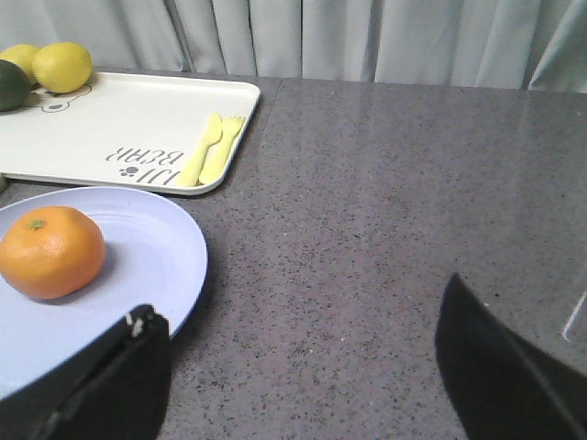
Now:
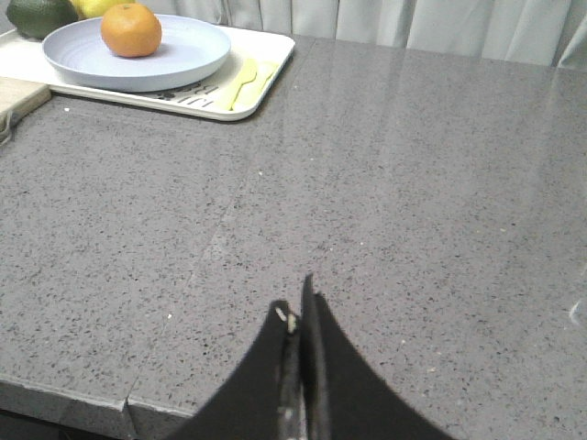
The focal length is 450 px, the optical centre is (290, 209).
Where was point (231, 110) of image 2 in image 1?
[197, 183]
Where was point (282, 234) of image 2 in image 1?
[259, 336]
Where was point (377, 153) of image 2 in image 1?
[352, 218]
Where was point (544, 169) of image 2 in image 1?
[523, 220]
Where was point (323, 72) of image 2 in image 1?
[291, 121]
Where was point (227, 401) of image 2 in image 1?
on the gripper
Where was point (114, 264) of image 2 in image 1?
hidden
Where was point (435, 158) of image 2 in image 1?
[411, 218]
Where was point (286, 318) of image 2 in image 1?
on the gripper
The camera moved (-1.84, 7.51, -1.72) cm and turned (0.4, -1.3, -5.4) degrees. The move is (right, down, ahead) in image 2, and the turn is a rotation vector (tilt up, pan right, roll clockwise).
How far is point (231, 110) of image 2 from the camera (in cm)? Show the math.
In image 1: (197, 183)
Lens distortion: small
Corrected for the turn = (197, 183) rotated by (-0.4, 1.3, 5.4) degrees = (210, 178)
Parallax in y = 178 − 110 = 68 px
Pixels from centre = 178 − 209 = -31 px
Depth = (focal length × move down − pixels from centre × move ahead) ÷ parallax = (450 × 7.51 − (-31) × (-1.72)) ÷ 68 = (3379.5 − 53.32) ÷ 68 = 3326.18 ÷ 68 = 48.9 cm
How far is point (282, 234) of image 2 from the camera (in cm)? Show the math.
In image 1: (259, 336)
Lens distortion: small
Corrected for the turn = (259, 336) rotated by (-0.4, 1.3, 5.4) degrees = (257, 336)
Parallax in y = 336 − 234 = 102 px
Pixels from centre = 336 − 209 = 127 px
Depth = (focal length × move down − pixels from centre × move ahead) ÷ parallax = (450 × 7.51 − 127 × (-1.72)) ÷ 102 = (3379.5 − (-218.44)) ÷ 102 = 3597.94 ÷ 102 = 35.3 cm
